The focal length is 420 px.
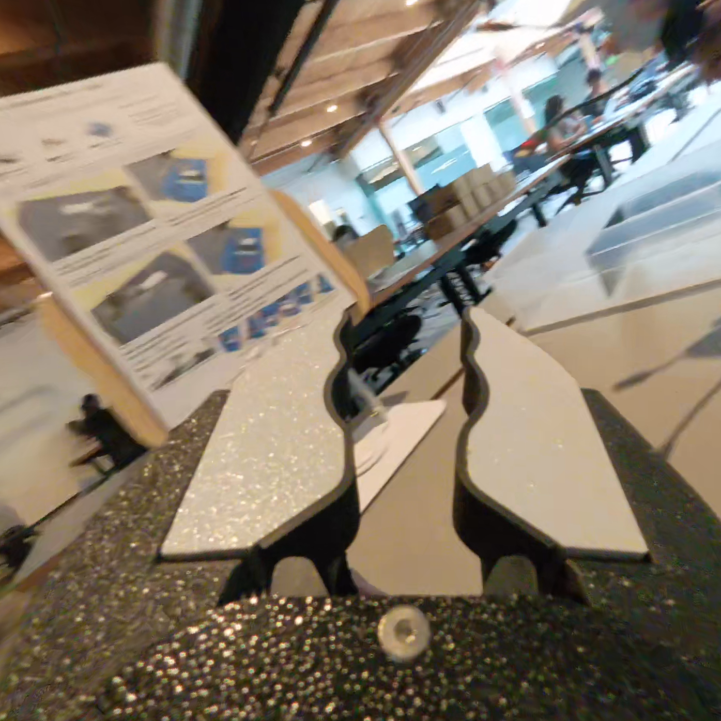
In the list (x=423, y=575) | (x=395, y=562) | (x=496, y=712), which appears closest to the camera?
(x=496, y=712)

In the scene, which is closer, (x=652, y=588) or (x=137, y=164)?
(x=652, y=588)

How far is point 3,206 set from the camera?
50.7 centimetres

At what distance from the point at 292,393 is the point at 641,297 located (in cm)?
52.6

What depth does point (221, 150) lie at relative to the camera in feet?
1.987

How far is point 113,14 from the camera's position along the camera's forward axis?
3.111m

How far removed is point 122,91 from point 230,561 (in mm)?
714

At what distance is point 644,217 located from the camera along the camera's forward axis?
40.6 cm

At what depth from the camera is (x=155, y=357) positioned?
1.683 feet

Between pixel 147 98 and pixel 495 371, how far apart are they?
69.0 cm

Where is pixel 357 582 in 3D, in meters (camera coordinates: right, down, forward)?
(0.000, 0.186, 0.356)

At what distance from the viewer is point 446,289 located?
2.692 meters

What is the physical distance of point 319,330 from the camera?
0.377 feet

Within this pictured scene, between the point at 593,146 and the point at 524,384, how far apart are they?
15.240 ft

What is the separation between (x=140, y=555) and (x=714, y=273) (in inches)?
21.74

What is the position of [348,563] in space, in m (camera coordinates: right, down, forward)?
(-0.008, 0.185, 0.389)

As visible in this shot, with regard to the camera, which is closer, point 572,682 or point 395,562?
point 572,682

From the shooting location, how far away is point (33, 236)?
0.508m

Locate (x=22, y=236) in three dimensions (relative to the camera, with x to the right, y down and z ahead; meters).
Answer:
(-0.367, -0.138, 0.505)

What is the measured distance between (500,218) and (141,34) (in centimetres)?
297.6

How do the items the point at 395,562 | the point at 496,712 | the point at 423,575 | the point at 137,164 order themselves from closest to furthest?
the point at 496,712 → the point at 423,575 → the point at 395,562 → the point at 137,164

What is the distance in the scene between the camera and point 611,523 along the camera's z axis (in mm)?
61

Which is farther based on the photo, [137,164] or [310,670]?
[137,164]
